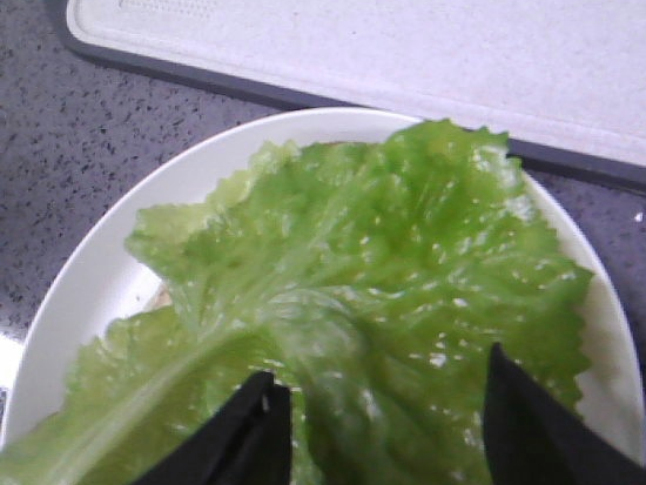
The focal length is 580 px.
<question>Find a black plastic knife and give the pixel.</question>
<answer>No black plastic knife in view, so I can't say.</answer>
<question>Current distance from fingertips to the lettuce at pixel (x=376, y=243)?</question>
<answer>2.0 in.</answer>
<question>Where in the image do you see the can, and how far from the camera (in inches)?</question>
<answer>I can't see the can here.</answer>
